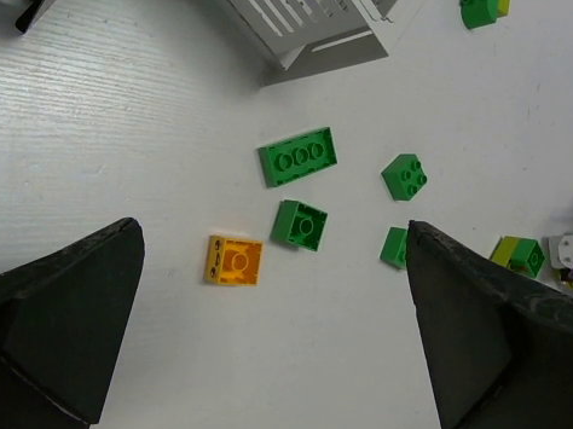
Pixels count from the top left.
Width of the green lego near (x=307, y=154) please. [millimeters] Looks like 31 millimeters.
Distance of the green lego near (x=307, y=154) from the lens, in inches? Approximately 14.8 inches.
